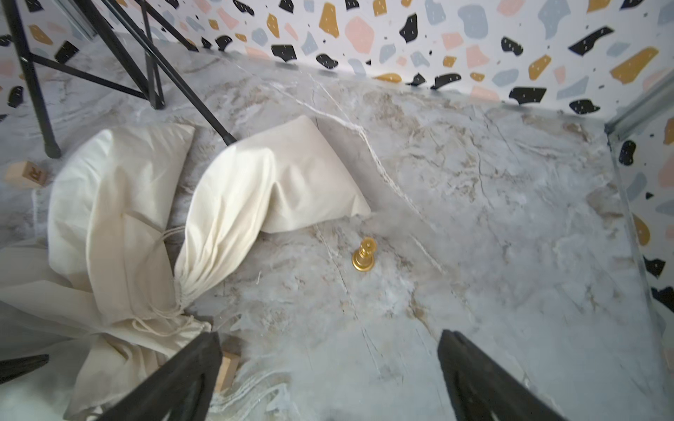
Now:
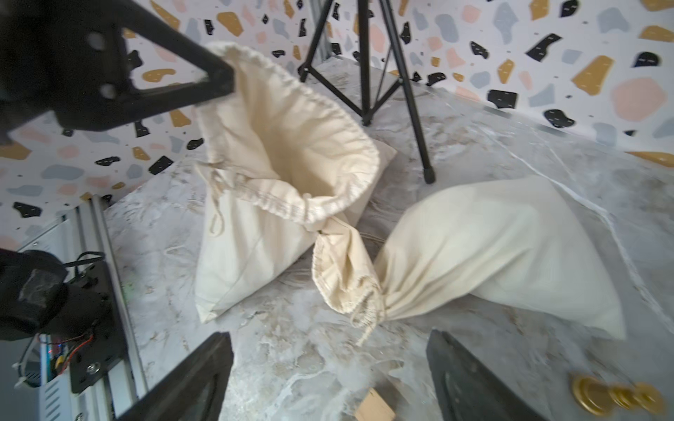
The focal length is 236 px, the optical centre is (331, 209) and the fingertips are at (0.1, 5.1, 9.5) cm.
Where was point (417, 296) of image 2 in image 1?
[218, 258]
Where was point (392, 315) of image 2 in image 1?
[206, 286]
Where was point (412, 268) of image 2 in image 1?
[207, 235]
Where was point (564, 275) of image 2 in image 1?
[312, 190]
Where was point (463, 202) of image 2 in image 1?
[229, 161]
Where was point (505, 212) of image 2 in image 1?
[258, 158]
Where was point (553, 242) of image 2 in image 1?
[292, 169]
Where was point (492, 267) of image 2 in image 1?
[262, 207]
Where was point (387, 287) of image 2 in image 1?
[191, 264]
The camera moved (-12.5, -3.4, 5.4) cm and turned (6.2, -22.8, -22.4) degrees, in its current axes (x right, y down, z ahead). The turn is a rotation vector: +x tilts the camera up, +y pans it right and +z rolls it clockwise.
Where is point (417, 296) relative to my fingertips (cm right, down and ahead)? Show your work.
Match in image 1: (218, 258)
Lens distortion: small
Without the rotation = (218, 258) rotated by (-6.2, 22.8, 22.4) degrees = (303, 252)
Disparity in x = 303 − 417 = -114 px
Pixels from centre = 303 − 331 = -28 px
Depth = (focal length × move right − pixels from centre × move ahead) / disparity = (236 × (-12.5) − (-28) × 5.4) / (-114) = (-2950 − (-151.2)) / (-114) = -2798.8 / (-114) = 24.6 cm
Right of the camera ≈ 9.0 cm
Down from the camera ≈ 8.5 cm
From the fingertips = (right, down, depth) − fingertips = (9.0, 8.5, 24.6) − (0.1, 5.1, 9.5) = (8.9, 3.4, 15.1) cm
If I closed now, would that point be between the fingertips? no
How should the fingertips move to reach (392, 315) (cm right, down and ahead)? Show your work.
Match in image 1: (206, 286)
Lens distortion: small
Without the rotation = (206, 286) rotated by (-6.2, 22.8, 22.4) degrees = (284, 271)
Disparity in x = 284 − 392 = -108 px
Pixels from centre = 284 − 331 = -47 px
Depth = (focal length × move right − pixels from centre × move ahead) / disparity = (236 × (-12.5) − (-47) × 5.4) / (-108) = (-2950 − (-253.8)) / (-108) = -2696.2 / (-108) = 25.0 cm
Right of the camera ≈ 6.4 cm
Down from the camera ≈ 10.5 cm
From the fingertips = (right, down, depth) − fingertips = (6.4, 10.5, 25.0) − (0.1, 5.1, 9.5) = (6.3, 5.4, 15.5) cm
If I closed now, would that point be between the fingertips? no
